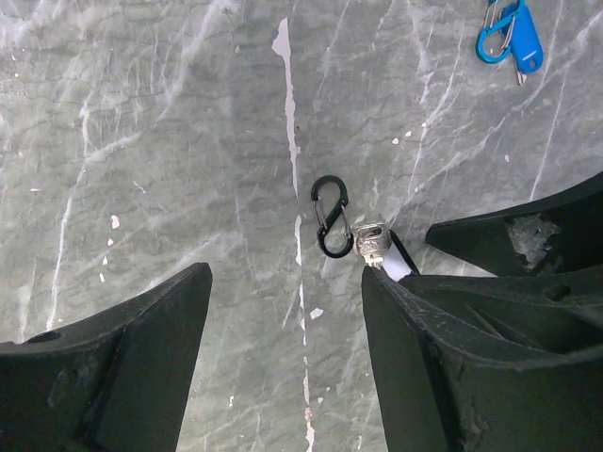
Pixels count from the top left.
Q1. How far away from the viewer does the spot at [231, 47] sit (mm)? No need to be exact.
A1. 202 millimetres, roughly.

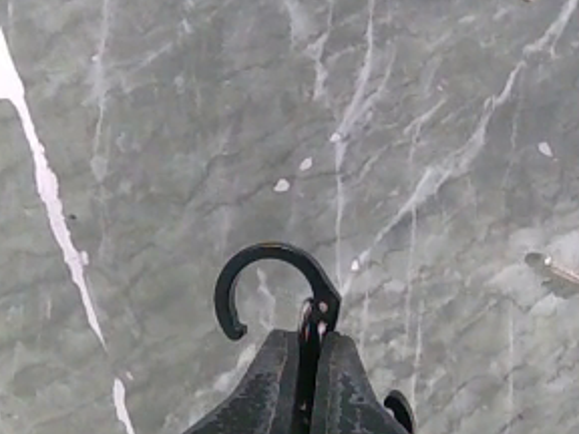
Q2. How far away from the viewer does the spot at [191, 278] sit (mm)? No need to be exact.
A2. 253 millimetres, roughly.

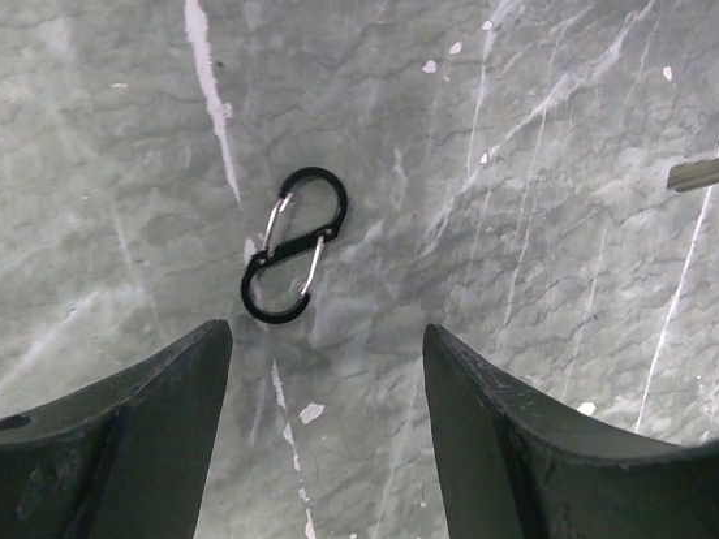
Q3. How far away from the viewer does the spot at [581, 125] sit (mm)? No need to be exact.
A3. 183 millimetres, roughly.

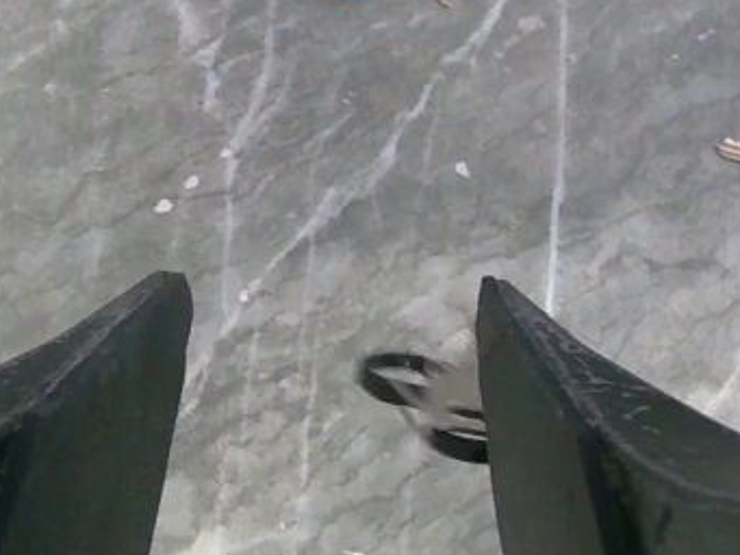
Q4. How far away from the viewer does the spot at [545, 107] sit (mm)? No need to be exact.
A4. 277 millimetres, roughly.

